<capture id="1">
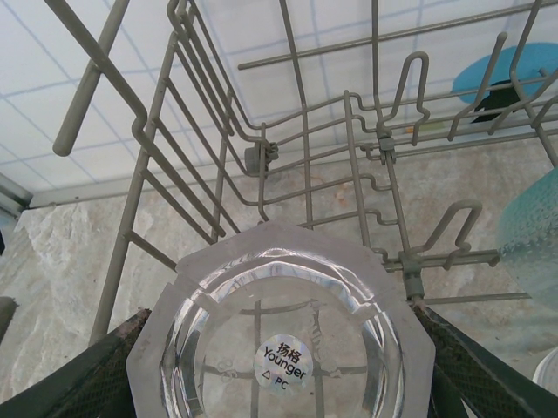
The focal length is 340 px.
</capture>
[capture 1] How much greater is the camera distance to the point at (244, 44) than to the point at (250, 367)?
roughly 7.4 inches

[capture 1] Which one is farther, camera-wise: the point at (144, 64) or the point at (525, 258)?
the point at (144, 64)

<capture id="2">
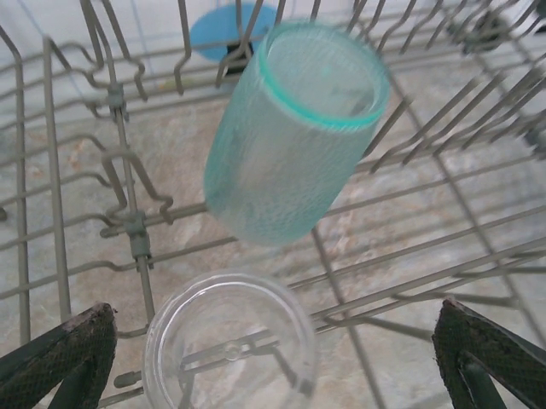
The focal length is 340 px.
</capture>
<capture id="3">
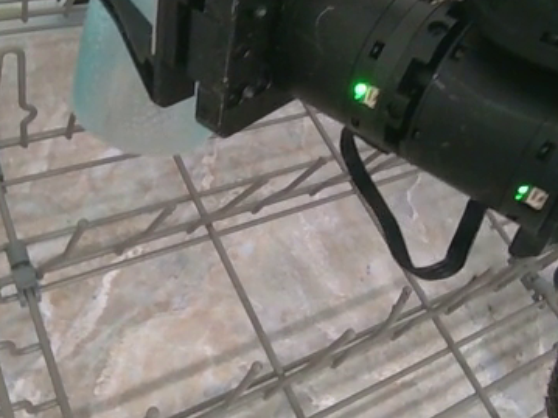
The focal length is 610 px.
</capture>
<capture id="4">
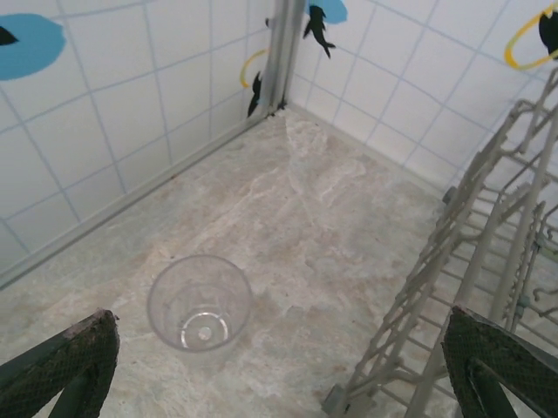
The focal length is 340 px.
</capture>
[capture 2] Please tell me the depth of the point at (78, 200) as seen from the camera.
roughly 10.0 inches

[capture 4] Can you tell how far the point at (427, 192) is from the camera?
roughly 20.4 inches

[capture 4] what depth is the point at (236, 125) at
roughly 24.4 inches

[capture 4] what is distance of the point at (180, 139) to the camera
roughly 20.4 inches

